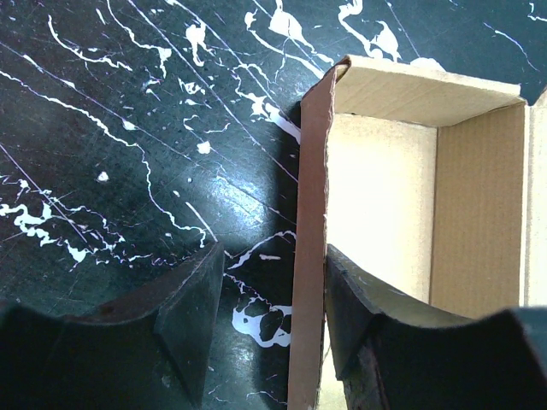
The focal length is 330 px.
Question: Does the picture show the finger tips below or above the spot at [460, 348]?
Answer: above

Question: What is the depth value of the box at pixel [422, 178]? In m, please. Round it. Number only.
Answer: 0.20

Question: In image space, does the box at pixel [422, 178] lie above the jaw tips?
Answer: yes

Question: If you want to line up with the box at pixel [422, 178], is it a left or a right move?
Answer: right

